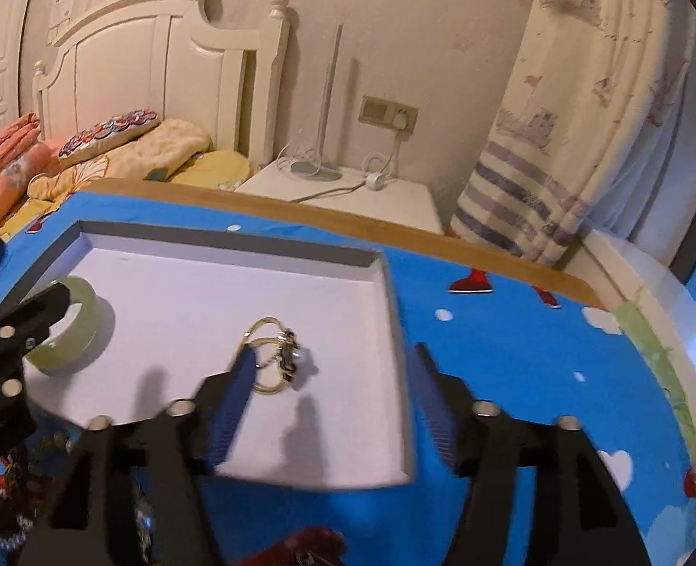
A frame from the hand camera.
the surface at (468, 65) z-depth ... 68 centimeters
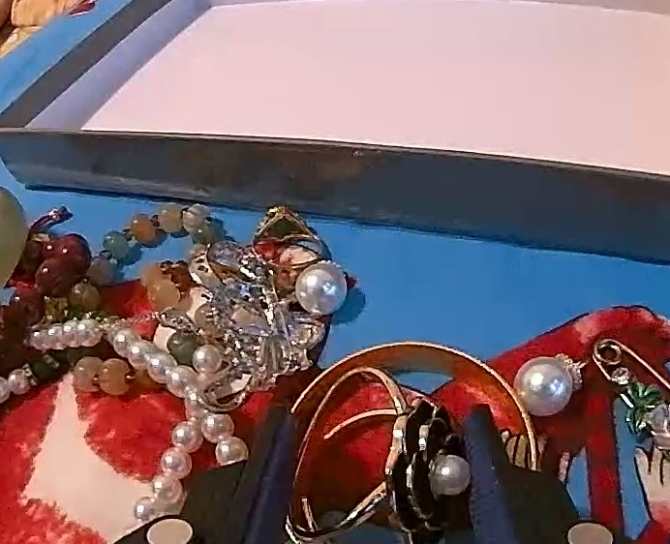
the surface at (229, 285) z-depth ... 16 centimeters
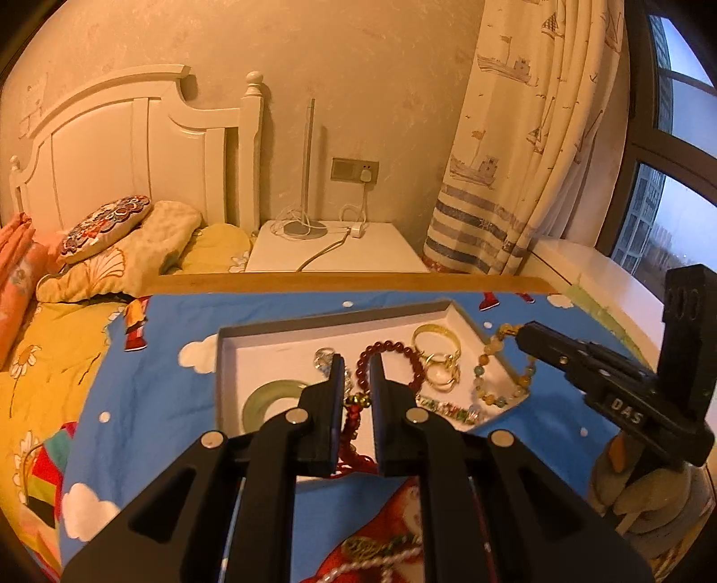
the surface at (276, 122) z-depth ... 80 centimeters
